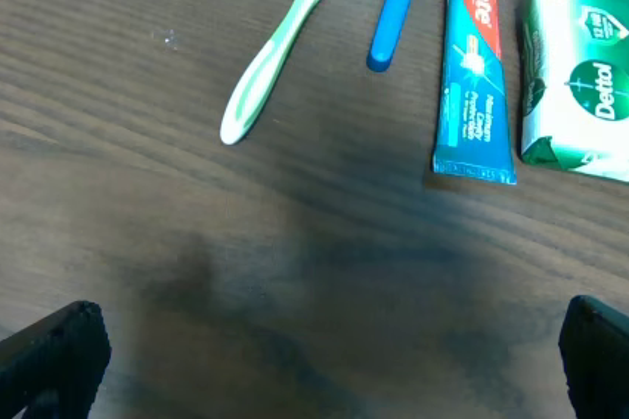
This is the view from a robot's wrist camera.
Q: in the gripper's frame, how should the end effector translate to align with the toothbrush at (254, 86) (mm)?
left by 26 millimeters, up by 13 millimeters
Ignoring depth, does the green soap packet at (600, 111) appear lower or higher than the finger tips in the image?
higher
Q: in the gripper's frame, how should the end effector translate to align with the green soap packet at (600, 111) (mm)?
right by 107 millimeters, up by 6 millimeters
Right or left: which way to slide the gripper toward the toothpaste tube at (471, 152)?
right
